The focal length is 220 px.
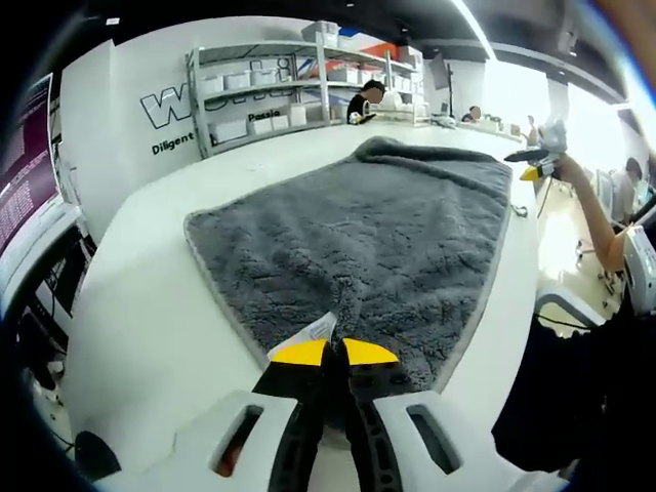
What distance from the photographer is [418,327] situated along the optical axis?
0.413 feet

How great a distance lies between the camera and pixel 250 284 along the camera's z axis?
17.1 centimetres

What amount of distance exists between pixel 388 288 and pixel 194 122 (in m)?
2.734

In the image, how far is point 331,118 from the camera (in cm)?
268.2

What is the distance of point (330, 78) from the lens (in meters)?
2.505

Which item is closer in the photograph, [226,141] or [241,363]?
[241,363]

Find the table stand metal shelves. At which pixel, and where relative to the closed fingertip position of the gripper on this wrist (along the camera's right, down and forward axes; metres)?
(272, 87), offset (-0.663, -1.782, 1.748)

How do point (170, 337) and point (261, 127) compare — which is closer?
point (170, 337)

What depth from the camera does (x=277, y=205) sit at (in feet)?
0.908

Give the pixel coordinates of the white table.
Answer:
[144,297]

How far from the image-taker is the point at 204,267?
195 millimetres

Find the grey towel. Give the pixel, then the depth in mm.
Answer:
(369, 241), 201 mm

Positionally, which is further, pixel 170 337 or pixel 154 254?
pixel 154 254

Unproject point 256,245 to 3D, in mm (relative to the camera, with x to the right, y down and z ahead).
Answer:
(-76, 1, 210)

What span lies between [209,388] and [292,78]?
332.0 centimetres

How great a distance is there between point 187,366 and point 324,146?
685mm

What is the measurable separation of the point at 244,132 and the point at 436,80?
225.4cm

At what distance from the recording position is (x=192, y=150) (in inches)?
77.07

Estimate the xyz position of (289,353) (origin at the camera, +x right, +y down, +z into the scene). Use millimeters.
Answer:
(-20, 50, 91)

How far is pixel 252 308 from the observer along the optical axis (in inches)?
5.97
